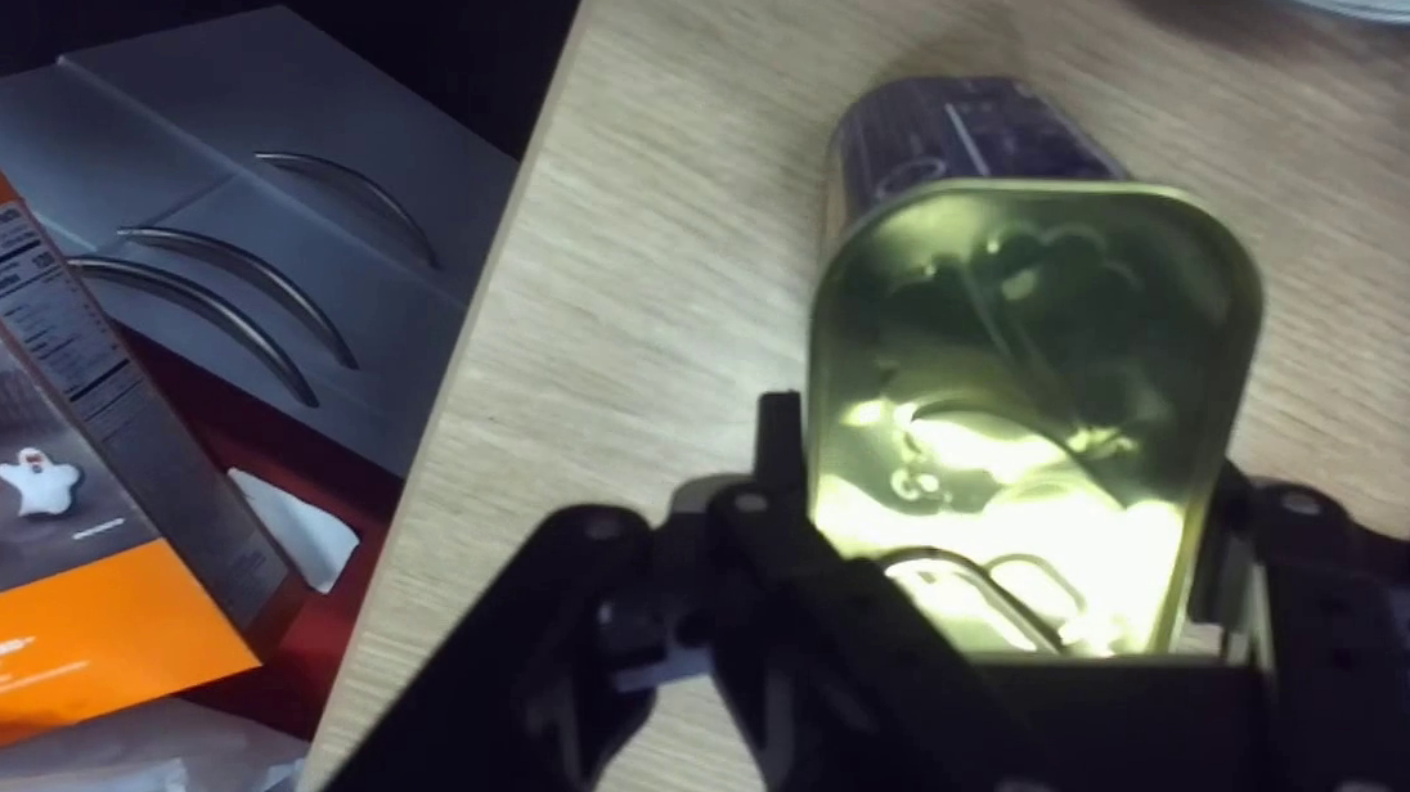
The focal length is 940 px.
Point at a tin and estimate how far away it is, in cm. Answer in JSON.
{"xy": [1034, 327], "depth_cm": 13.1}
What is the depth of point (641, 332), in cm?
22.5
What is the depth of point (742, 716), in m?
0.117
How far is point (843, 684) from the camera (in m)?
0.086
